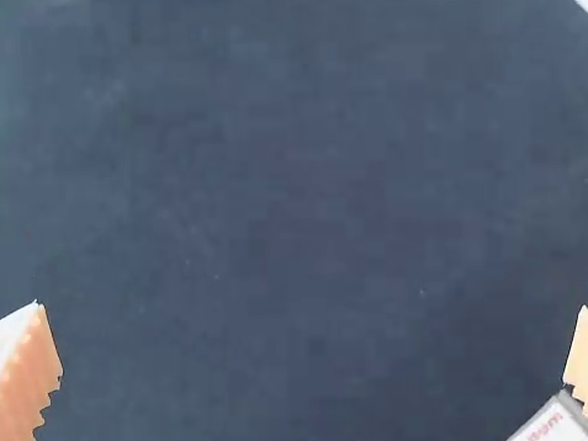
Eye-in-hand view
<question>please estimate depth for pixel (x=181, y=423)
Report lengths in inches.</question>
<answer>16.5in</answer>
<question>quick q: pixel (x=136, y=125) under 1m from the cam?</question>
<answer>Yes</answer>
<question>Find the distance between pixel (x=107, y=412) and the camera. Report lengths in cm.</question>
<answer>42.2cm</answer>
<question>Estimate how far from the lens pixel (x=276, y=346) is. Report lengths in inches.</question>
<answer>17.8in</answer>
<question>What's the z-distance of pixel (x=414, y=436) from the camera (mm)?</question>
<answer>417mm</answer>
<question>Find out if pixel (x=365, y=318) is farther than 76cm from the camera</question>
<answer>No</answer>
